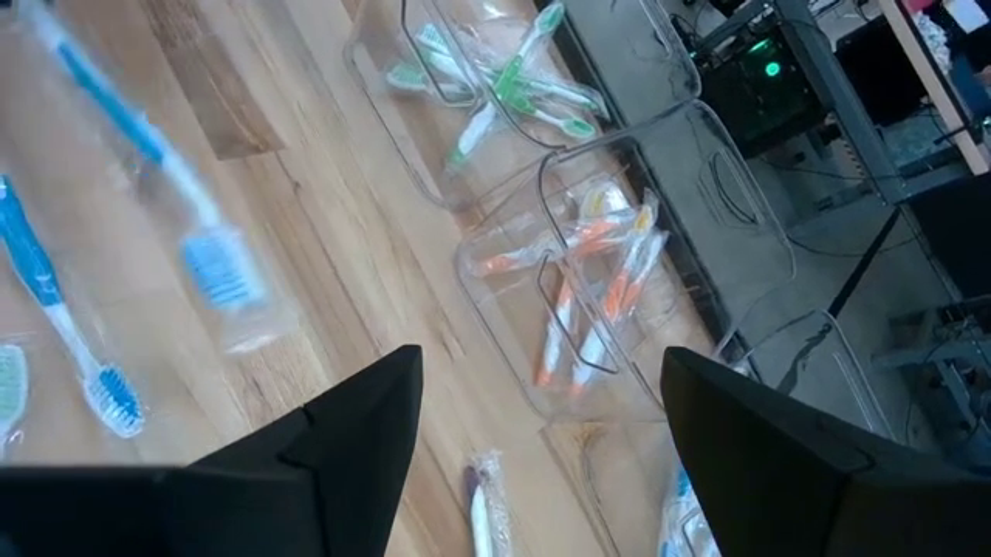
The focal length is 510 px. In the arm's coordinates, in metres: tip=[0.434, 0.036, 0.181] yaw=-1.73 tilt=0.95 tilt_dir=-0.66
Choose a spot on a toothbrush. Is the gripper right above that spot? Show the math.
Toothbrush: pixel (109, 392)
Where the gripper would land: (306, 450)
Offset right in the picture: about -0.087 m
Offset up in the picture: about 0.016 m
Picture right, in the arm's axes = (cos(yaw), sin(yaw)) = (cos(-1.73), sin(-1.73)) = (-0.159, -0.987)
Picture up, in the arm's axes = (-sin(yaw), cos(yaw)) = (0.987, -0.159)
Move = offset right * picture right + offset up * picture up = -0.087 * (-0.159, -0.987) + 0.016 * (0.987, -0.159) = (0.030, 0.083) m
Target = tip + move = (0.434, 0.036) + (0.030, 0.083) = (0.464, 0.119) m
Distance to move = sqrt(0.030^2 + 0.083^2) = 0.088 m
Lined up (within 0.02 m)? 0.088 >= 0.02, so no
